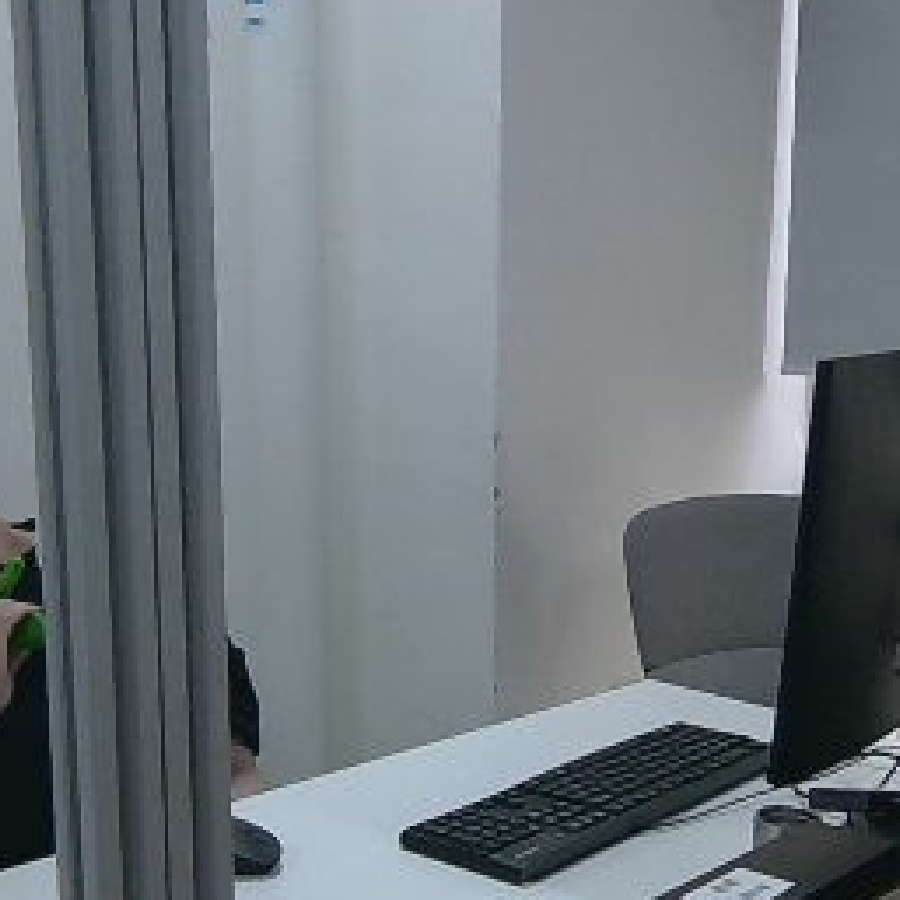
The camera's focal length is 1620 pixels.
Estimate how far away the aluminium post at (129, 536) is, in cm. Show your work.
Physical span ≈ 6.6 cm
Edge pixels: (41, 540), (223, 533)
Span in pixels = √((223 - 41)² + (540 - 533)²) = 182 px
Depth = focal length × physical span / span in pixels = 1620 × 6.6 / 182 = 58.7 cm
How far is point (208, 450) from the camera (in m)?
0.596
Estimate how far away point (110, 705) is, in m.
0.586
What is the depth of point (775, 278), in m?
3.083
